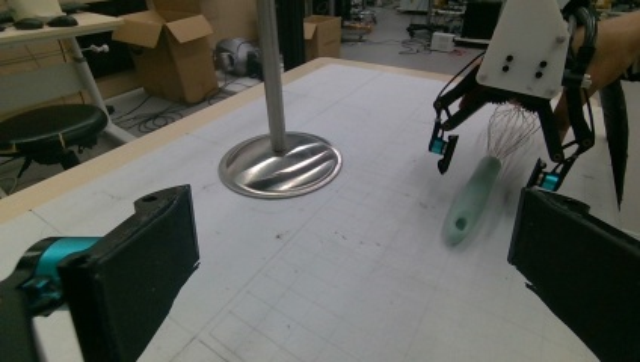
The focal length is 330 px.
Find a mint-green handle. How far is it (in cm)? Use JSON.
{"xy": [467, 207], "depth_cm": 28.9}
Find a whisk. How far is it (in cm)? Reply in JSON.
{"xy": [513, 124], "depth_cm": 47.2}
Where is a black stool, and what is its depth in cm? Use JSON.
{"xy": [41, 133], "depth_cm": 92.7}
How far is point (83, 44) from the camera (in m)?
1.83
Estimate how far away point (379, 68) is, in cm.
74.0
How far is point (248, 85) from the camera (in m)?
2.36
